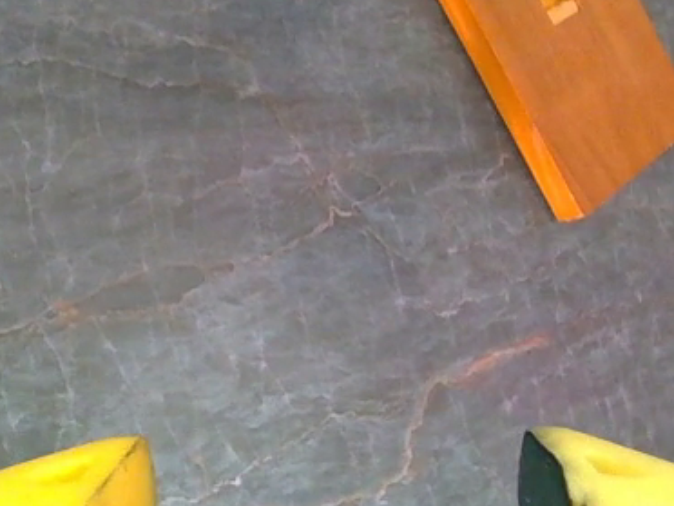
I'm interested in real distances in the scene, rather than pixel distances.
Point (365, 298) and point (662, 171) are 22.1 centimetres apart.
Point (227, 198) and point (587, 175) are 19.2 centimetres apart.
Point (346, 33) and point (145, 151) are 11.6 centimetres apart.
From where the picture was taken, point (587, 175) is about 37.3 centimetres away.
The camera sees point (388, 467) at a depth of 32.8 centimetres.
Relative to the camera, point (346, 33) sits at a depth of 34.0 centimetres.
